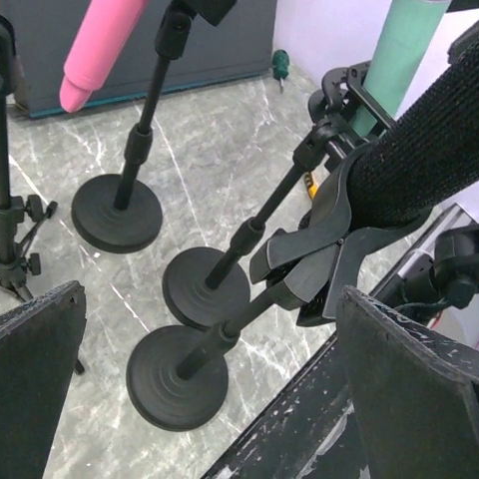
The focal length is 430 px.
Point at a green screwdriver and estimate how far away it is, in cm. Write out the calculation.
Pixel: (279, 57)
Edges: (280, 50), (280, 91)
Span in the image = 91 - 50 = 41 px
Real span ~ 7.8 cm
Distance = focal length * real span / span in the image = 430 * 7.8 / 41 = 81.8 cm
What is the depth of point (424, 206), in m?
0.184
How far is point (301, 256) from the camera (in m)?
0.194
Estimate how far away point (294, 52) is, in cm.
90.6
